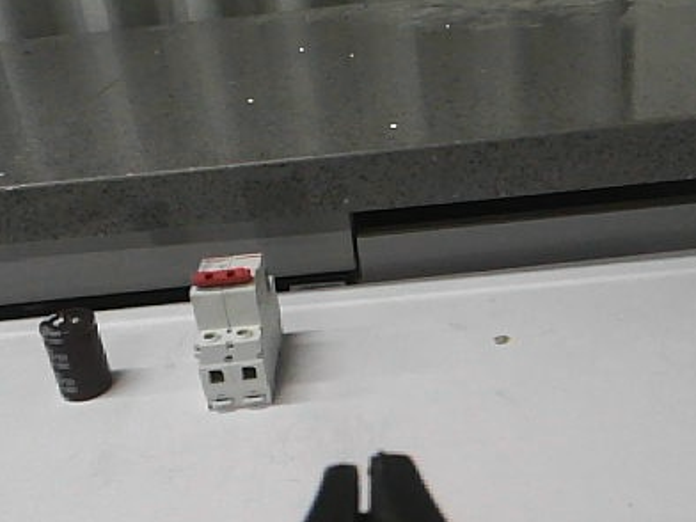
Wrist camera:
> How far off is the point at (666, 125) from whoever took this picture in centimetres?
Approx. 53.7 cm.
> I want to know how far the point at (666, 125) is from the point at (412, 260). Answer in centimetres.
Approx. 17.8 cm.
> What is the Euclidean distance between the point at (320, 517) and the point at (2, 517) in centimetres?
Approx. 36.8 cm.
